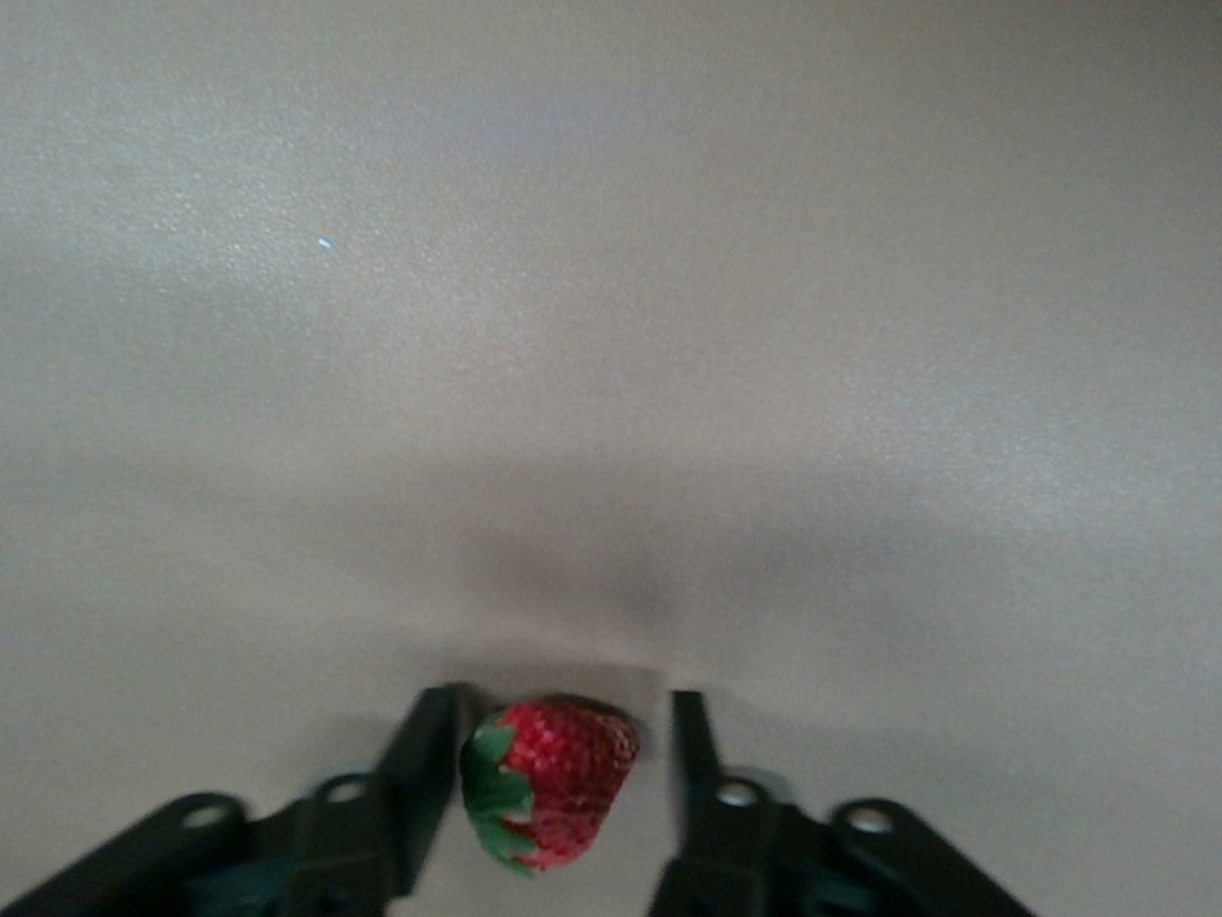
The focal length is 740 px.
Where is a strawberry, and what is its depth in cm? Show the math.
Position in the image: (545, 765)
Edge pixels: (468, 740), (606, 811)
Size in pixels = √((606 - 468)² + (811 - 740)²) = 155 px
Real size ≈ 3.0 cm
Distance = focal length · real size / size in pixels = 740 · 3.0 / 155 = 14.3 cm
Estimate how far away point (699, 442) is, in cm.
15.9
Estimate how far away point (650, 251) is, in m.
0.155
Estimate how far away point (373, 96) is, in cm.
14.7
